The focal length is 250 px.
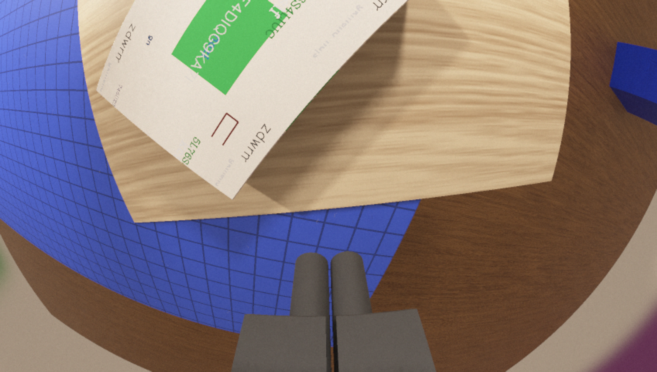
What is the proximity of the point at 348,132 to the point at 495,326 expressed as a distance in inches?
107.84

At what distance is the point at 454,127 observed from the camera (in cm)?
20.6

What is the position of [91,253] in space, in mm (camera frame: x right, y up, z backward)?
(-406, -115, -285)

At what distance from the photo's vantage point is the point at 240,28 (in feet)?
0.446

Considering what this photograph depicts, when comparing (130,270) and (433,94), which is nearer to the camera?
(433,94)

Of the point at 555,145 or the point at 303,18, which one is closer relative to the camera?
the point at 303,18

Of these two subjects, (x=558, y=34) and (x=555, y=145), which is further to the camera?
(x=555, y=145)

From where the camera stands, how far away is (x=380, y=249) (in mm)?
275

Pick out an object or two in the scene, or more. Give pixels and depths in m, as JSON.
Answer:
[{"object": "box", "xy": [230, 73], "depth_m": 0.150}]

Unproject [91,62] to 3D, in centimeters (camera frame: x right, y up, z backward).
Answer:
(-24.9, 13.0, -15.6)

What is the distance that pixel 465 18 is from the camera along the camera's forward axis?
15.9 centimetres

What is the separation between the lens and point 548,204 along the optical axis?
1156mm

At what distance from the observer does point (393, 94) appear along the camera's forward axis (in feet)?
0.634

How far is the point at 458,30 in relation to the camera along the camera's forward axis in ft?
0.541

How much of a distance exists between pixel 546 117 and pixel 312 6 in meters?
0.263

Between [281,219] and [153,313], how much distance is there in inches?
88.26

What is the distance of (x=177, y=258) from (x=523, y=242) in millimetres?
1820

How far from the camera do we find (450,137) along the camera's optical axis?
0.692 ft
